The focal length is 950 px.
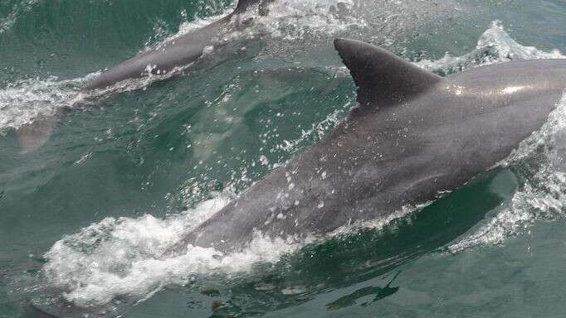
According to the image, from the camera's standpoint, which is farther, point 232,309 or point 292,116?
point 292,116

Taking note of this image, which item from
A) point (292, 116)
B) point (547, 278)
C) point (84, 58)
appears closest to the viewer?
point (547, 278)

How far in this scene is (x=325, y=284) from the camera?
791 centimetres

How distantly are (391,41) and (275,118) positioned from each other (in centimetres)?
261

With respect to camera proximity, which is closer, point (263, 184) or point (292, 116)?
point (263, 184)

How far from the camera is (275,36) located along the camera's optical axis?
43.6ft

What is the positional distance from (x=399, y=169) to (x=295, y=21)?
5.31 metres

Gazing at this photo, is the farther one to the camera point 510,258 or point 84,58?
point 84,58

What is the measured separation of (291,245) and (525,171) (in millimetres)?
2363

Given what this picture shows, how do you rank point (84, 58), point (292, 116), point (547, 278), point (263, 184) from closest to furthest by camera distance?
point (547, 278) → point (263, 184) → point (292, 116) → point (84, 58)

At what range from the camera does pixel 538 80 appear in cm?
944

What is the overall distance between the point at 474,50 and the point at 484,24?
1.51 metres

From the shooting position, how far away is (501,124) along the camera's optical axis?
9048 millimetres

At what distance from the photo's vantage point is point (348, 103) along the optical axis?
1110cm

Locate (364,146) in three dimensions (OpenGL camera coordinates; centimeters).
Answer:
(75, 12, -875)

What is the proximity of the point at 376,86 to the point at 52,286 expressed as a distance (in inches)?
130

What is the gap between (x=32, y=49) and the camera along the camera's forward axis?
1411 cm

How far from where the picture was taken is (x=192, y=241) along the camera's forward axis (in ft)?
28.7

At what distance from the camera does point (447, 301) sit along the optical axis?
7.44 m

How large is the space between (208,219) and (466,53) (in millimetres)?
4948

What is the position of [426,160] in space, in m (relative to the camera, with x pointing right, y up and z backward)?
(1.33, -0.01, -8.78)

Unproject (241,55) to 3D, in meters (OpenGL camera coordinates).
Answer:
(-0.55, 1.41, -12.91)

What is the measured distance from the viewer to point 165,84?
41.1 feet
